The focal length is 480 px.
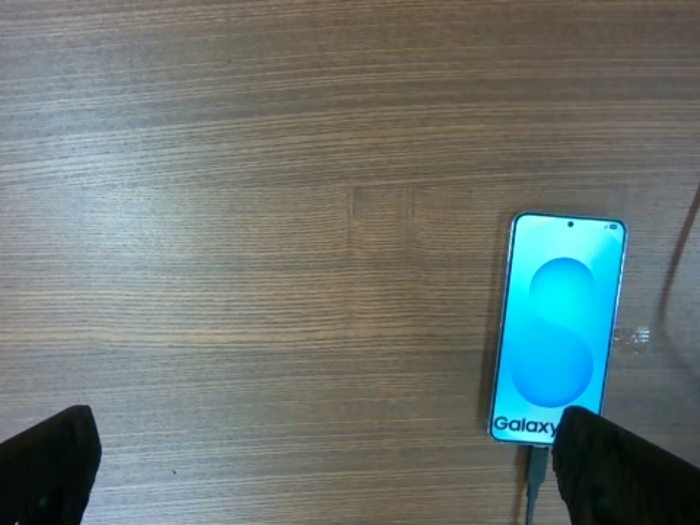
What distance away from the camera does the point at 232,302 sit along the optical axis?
0.963 feet

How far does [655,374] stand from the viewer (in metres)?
0.311

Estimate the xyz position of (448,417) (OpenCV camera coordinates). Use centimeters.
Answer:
(6.3, 10.0, 30.7)

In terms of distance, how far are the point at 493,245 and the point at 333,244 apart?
10.0 centimetres

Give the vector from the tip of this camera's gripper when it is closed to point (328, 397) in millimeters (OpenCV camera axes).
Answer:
(-9, 52, 207)

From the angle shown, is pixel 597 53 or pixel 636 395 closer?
pixel 597 53

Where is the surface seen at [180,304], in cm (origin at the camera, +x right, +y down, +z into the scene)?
(-10.7, 2.6, 29.2)

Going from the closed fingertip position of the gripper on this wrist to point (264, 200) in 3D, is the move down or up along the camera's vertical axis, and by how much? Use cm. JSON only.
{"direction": "up", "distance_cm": 7.2}

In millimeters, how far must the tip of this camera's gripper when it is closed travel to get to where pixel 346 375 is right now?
210

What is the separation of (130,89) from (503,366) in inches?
11.22

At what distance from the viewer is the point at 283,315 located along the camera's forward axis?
0.971ft

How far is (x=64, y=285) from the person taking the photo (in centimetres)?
28.8

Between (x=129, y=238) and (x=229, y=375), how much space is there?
0.348ft

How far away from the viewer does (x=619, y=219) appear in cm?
29.9

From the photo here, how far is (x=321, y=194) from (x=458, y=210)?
0.085 metres

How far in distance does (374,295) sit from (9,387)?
0.791ft

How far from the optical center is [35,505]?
7.5 cm

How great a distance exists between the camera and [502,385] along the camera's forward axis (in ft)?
0.984

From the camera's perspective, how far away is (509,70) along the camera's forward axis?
0.946 feet

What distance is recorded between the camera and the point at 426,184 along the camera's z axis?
292mm

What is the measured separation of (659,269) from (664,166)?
0.064 metres

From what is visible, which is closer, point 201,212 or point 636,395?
point 201,212

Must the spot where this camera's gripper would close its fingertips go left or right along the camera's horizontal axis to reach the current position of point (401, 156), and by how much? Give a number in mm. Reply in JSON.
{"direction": "right", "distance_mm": 36}

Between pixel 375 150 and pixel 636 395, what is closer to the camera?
pixel 375 150

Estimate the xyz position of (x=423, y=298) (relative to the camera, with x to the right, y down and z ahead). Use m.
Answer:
(0.046, 0.022, 0.299)
